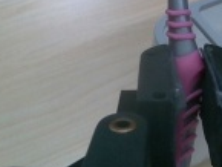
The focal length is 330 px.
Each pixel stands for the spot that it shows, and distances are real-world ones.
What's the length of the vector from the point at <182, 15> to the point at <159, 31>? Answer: 4 inches
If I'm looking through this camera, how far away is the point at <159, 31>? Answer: 8 inches
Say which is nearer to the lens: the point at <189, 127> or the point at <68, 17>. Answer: the point at <189, 127>
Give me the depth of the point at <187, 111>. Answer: 4 inches
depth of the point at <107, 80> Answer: 12 inches
